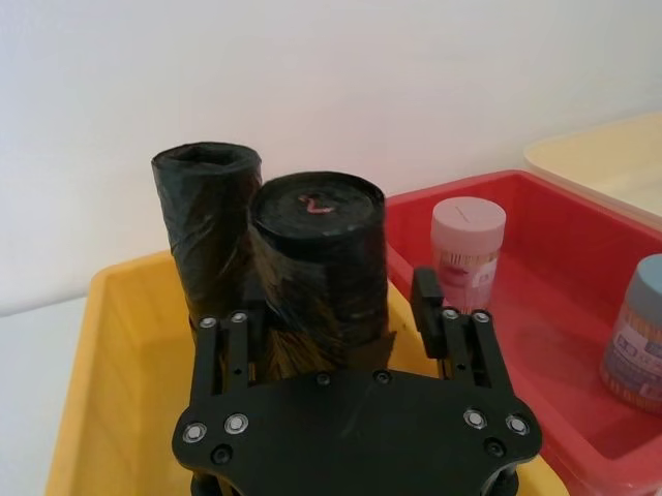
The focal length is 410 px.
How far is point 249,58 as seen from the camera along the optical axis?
33.3 cm

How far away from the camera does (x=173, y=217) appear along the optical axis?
18.1 centimetres

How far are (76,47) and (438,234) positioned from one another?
28.6cm

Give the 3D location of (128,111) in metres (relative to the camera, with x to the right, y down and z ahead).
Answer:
(-0.157, -0.101, 0.313)

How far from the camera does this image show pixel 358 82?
382 mm

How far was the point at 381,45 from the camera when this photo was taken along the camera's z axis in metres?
0.37

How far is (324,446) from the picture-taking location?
0.323 feet

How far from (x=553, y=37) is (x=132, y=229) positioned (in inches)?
17.71

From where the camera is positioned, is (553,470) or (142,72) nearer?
(553,470)

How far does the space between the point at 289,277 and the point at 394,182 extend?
334mm

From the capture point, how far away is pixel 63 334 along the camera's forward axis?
327 millimetres

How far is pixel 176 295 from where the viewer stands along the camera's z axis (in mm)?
300

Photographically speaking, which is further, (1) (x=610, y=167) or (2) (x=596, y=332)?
(1) (x=610, y=167)

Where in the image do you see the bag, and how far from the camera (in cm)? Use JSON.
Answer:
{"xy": [321, 248], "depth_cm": 12.8}

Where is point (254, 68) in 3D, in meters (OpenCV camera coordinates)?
(-0.065, -0.144, 0.338)

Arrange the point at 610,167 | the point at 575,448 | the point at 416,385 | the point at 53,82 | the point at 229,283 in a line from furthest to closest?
the point at 610,167, the point at 53,82, the point at 229,283, the point at 575,448, the point at 416,385

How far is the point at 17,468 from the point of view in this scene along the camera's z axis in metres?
0.23

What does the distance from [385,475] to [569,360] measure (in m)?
0.23
